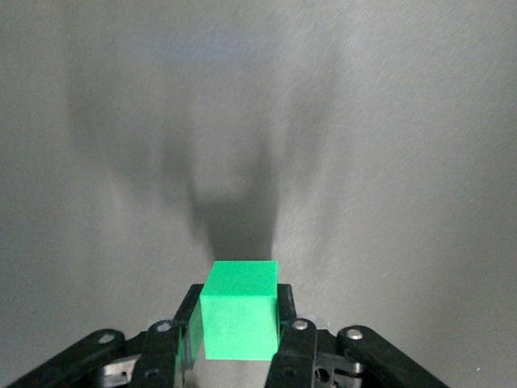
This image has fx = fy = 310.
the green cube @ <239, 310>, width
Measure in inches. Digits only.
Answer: 1.3
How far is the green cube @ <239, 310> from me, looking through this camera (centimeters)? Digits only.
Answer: 14.0
